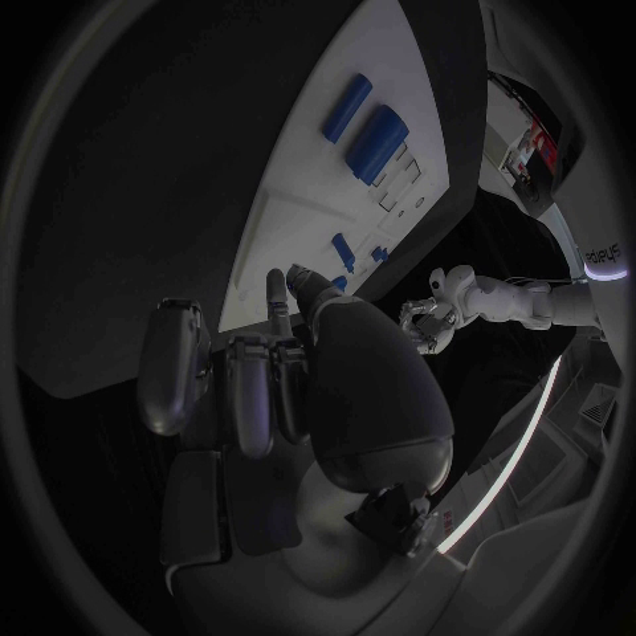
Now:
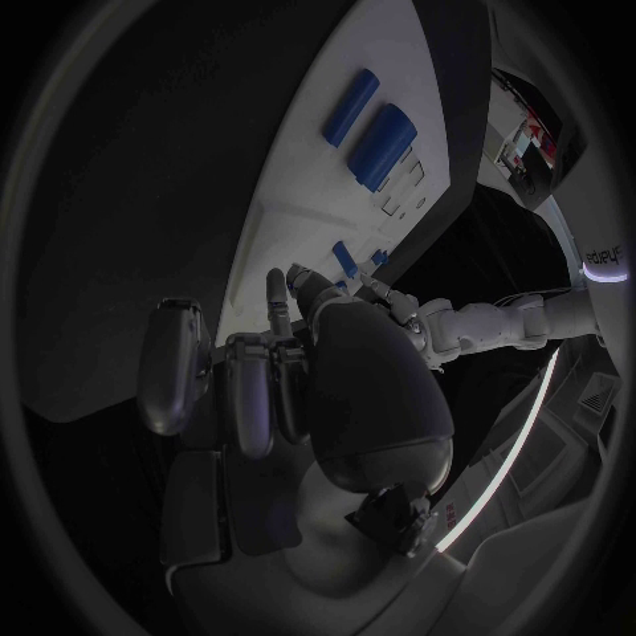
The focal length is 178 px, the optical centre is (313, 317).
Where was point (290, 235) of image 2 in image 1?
[292, 222]
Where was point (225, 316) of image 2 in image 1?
[230, 298]
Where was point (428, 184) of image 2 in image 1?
[426, 184]
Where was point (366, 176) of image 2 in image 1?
[362, 171]
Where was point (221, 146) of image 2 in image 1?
[233, 138]
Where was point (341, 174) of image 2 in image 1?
[339, 168]
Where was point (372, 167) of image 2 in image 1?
[368, 162]
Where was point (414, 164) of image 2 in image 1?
[409, 162]
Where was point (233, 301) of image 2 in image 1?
[238, 284]
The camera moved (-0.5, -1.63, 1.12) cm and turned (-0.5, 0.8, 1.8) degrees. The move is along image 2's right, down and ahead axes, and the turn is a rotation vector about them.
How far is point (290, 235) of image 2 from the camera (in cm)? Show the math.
Match in image 1: (292, 222)
Lens distortion: too large to triangulate
Depth ~ 15.4 cm
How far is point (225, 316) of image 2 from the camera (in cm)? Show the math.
Match in image 1: (230, 298)
Lens distortion: too large to triangulate
Depth ~ 21.1 cm
